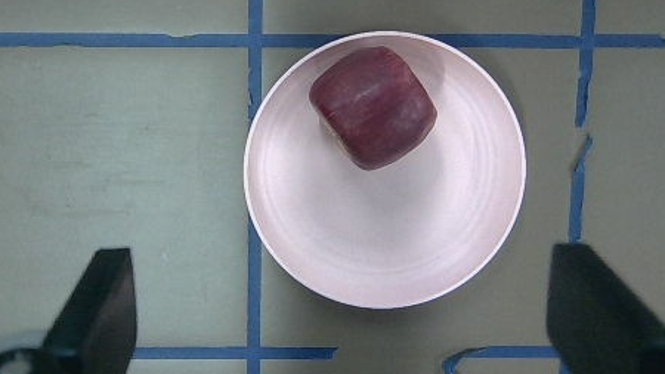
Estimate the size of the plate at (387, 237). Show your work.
True size ~ 19.7 cm
Edge pixels: (285, 269), (483, 70)
Size in the image = sqrt((483 - 285)**2 + (269 - 70)**2) = 281 px
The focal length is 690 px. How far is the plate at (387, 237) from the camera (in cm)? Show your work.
Depth = focal length * true size / size in the image = 690 * 19.7 / 281 = 48.4 cm
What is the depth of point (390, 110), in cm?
42.8
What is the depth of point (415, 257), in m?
0.510
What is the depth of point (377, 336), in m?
0.524
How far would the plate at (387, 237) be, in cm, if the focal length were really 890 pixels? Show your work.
Depth = focal length * true size / size in the image = 890 * 19.7 / 281 = 62.4 cm
